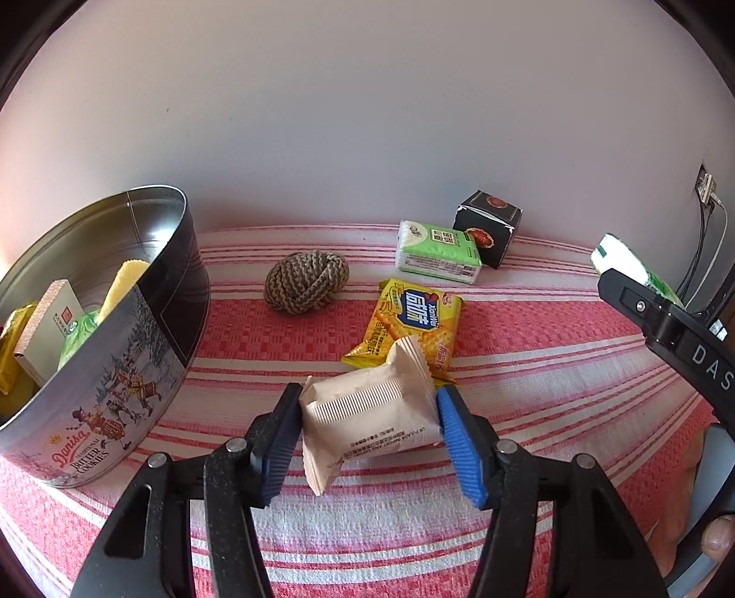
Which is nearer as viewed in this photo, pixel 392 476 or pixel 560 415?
pixel 392 476

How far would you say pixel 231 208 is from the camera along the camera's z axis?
0.260 metres

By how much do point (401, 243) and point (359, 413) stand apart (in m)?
0.150

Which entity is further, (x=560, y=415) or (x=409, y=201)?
(x=409, y=201)

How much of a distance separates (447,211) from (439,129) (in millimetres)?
95

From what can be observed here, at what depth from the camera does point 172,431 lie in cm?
11.4

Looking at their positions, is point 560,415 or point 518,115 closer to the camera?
point 560,415

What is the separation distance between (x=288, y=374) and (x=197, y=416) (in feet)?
0.191

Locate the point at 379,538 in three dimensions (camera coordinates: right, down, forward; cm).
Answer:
(0.5, 10.4, 9.2)

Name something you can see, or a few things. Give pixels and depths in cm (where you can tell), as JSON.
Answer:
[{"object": "yellow cracker packet", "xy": [413, 322], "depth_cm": 16.1}, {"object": "black box", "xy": [490, 229], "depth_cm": 23.6}, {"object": "rope ball", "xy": [305, 282]}, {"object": "Danisa cookie tin", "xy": [136, 368], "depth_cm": 9.9}, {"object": "beige comb packet", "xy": [367, 414], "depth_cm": 9.9}]

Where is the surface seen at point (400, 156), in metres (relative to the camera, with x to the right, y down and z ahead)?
(0.032, -0.138, 0.250)

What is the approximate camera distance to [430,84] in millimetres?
201

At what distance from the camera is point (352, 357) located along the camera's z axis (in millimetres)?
147

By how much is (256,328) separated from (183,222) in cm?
8.3

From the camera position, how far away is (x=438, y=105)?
0.215 meters

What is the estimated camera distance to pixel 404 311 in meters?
0.168

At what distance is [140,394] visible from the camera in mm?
103

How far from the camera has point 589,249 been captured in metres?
0.343
